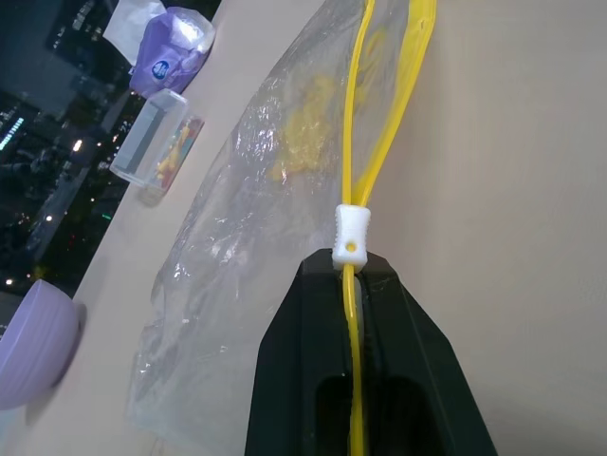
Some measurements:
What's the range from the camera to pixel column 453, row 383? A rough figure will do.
About 6 centimetres
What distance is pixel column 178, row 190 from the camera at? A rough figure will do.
About 34 centimetres
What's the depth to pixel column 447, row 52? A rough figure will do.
About 15 centimetres
